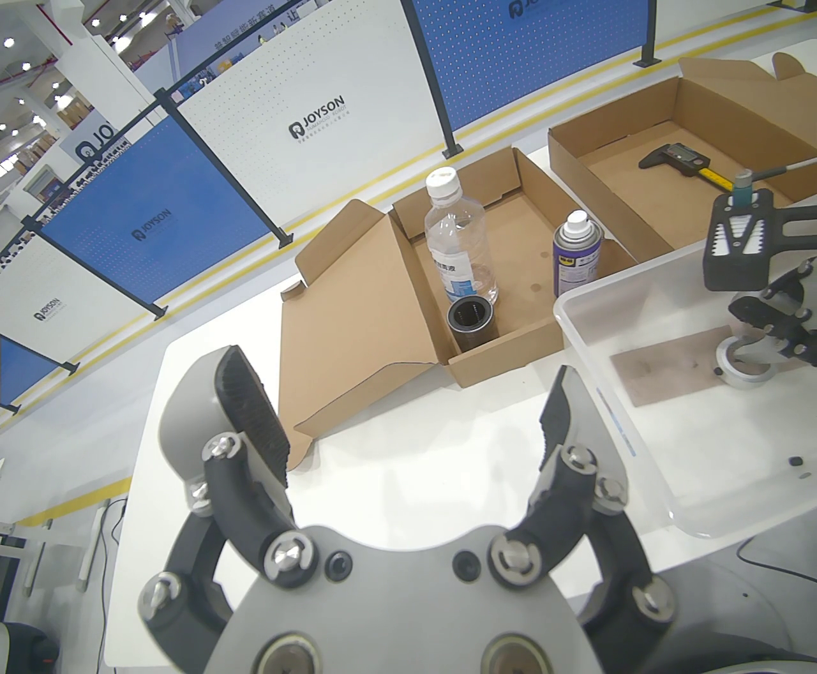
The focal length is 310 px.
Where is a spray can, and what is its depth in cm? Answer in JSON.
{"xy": [577, 253], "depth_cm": 29.3}
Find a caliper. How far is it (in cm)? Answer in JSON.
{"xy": [680, 157], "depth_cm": 38.5}
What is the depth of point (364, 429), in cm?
39.2
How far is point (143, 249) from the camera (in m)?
2.409
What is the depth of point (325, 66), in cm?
172.6
